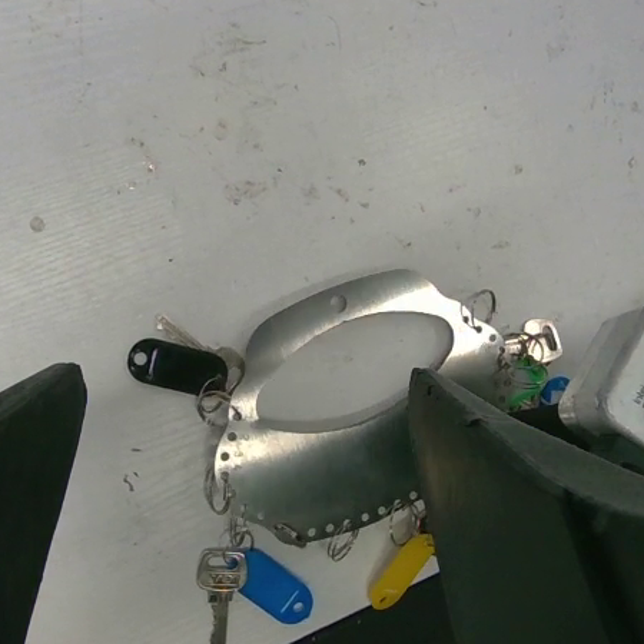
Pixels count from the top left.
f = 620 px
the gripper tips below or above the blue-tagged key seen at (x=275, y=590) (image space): above
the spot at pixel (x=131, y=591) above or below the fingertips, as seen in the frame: below
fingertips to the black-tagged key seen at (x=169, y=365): 6.1 inches
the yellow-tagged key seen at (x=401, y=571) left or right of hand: right
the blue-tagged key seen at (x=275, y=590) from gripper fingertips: 8.0 inches
